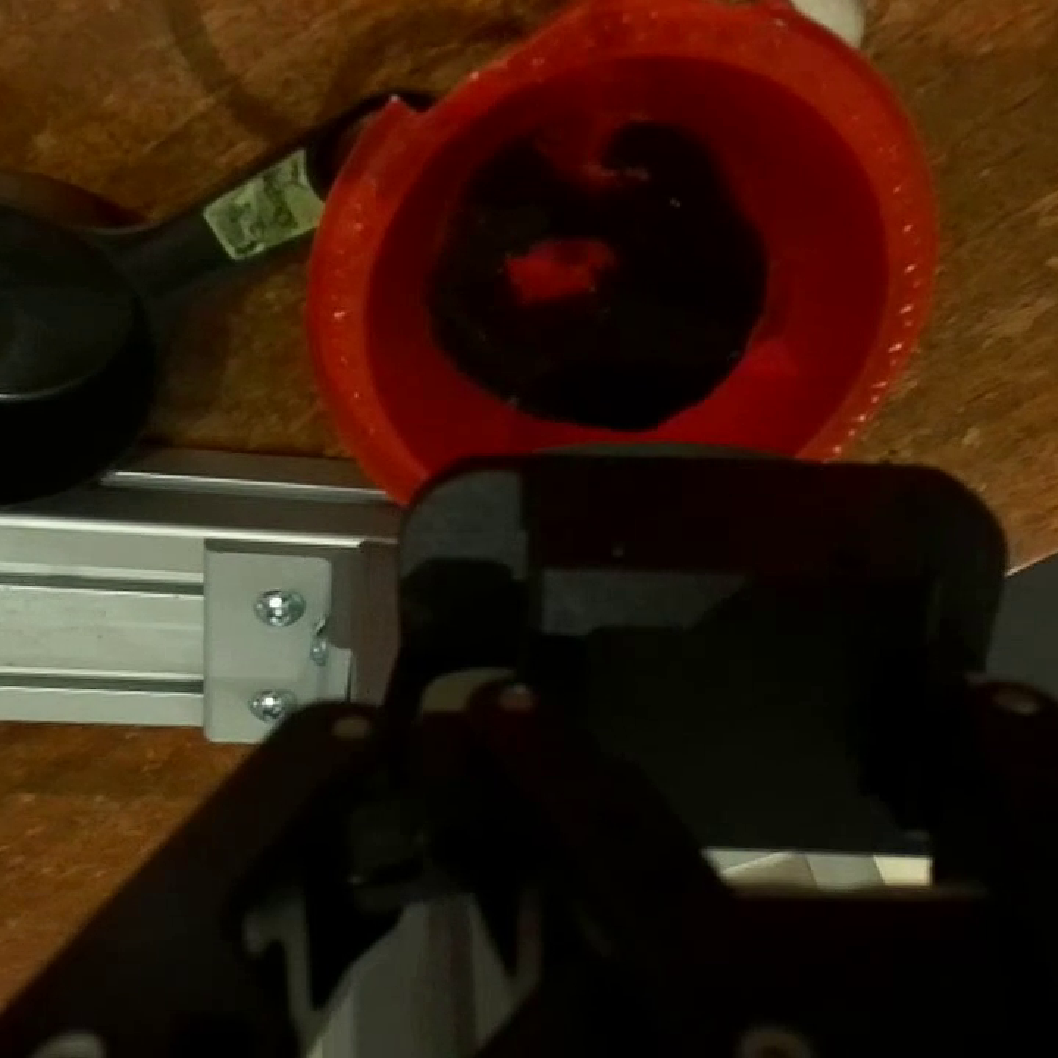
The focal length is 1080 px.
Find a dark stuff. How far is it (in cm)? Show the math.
Pixel: (663, 316)
Opposite edges: (552, 420), (652, 122)
Size in the image = √((652 - 552)² + (420 - 122)²) = 314 px
True size ≈ 8.4 cm
Distance = focal length × true size / size in the image = 1080 × 8.4 / 314 = 28.9 cm
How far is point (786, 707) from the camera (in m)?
0.14
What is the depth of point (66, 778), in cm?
40.2
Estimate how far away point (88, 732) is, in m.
0.39
